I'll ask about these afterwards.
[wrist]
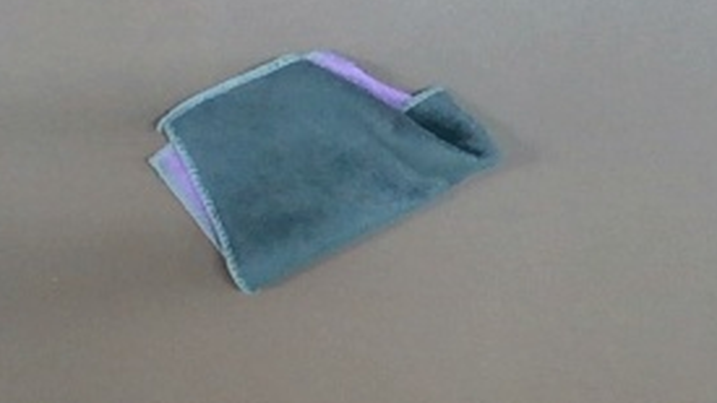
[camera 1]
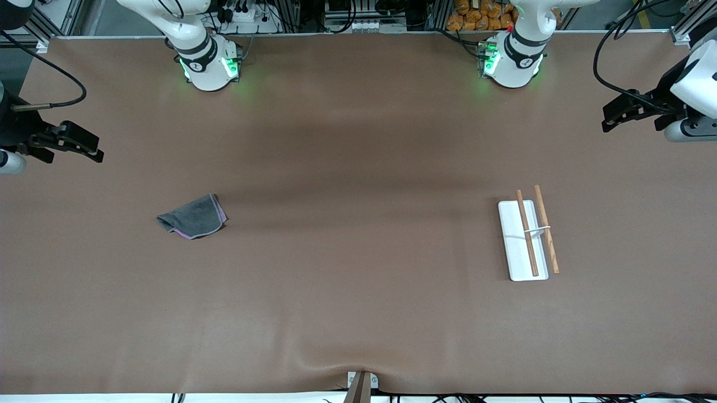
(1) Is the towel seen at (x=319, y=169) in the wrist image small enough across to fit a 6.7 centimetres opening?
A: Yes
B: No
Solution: B: No
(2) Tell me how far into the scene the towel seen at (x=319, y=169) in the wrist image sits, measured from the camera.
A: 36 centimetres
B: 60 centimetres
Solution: B: 60 centimetres
